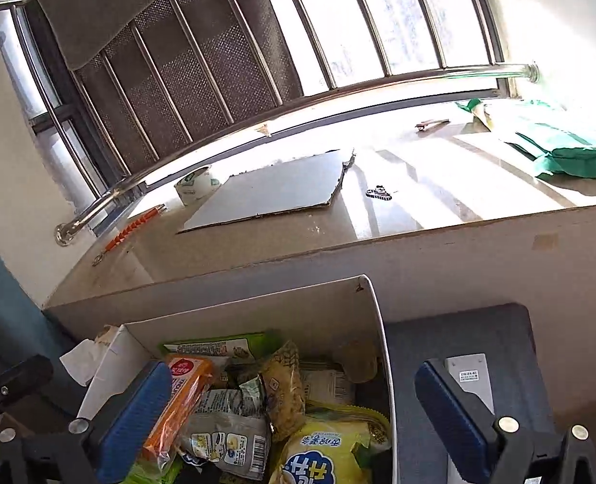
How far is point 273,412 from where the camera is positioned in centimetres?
21.5

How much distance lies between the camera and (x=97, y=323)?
45.6cm

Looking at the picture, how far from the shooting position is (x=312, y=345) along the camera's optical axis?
281 mm

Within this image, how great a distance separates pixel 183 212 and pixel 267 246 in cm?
31.0

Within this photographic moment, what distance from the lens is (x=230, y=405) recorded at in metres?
0.21

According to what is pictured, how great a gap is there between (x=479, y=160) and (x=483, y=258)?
6.38 inches

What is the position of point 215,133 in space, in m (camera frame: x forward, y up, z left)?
(0.688, 0.275, 0.202)

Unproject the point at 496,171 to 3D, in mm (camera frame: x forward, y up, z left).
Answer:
(304, 96, -247)

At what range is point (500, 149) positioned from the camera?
1.145 ft

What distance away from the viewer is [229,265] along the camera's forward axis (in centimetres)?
32.9

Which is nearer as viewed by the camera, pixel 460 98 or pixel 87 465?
pixel 87 465

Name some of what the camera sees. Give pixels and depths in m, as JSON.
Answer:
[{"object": "grey crumpled packet", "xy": [224, 435], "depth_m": 0.190}, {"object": "brownish packet", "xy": [284, 392], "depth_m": 0.224}, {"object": "yellow chip bag", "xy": [324, 474], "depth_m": 0.140}]

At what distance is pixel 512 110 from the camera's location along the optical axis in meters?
0.40

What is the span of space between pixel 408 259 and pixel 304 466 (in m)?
0.21

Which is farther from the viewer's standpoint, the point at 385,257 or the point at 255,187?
the point at 255,187

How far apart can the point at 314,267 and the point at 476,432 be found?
0.809 ft

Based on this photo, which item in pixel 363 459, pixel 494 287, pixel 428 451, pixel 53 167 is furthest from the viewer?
pixel 53 167

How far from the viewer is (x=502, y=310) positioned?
0.28 meters
